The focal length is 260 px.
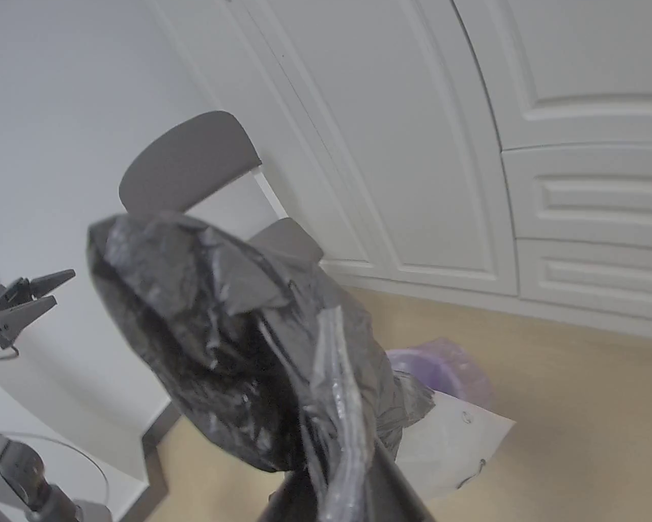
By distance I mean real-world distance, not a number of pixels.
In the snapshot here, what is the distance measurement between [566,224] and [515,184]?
12.2cm

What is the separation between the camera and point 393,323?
81.7 centimetres

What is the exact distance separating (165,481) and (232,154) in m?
1.14

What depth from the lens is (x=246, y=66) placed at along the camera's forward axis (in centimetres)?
61.7

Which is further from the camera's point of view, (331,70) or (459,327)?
(459,327)

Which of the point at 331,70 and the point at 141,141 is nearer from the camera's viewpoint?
the point at 331,70

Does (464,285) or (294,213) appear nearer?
(464,285)

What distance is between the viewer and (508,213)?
1.482ft

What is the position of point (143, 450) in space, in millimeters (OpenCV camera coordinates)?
(-741, 718, 757)

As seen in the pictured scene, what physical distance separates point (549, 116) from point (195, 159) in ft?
2.49

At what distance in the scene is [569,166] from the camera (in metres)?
0.32

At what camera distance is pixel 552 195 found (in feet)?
1.20

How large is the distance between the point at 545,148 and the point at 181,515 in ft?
4.27

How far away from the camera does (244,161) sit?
2.216ft

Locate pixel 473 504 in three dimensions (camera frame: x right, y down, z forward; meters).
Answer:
(0.270, 0.441, 0.315)

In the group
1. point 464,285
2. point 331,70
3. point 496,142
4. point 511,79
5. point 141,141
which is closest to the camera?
point 511,79

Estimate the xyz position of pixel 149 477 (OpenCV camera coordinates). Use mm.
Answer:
(-643, 733, 634)

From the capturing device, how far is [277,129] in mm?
716

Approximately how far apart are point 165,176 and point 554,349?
1.06 m

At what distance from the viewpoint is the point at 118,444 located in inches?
26.02

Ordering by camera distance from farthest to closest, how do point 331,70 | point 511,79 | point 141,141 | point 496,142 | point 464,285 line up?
1. point 141,141
2. point 464,285
3. point 331,70
4. point 496,142
5. point 511,79

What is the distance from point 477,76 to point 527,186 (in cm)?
20.5

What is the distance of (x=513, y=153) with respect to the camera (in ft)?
1.23
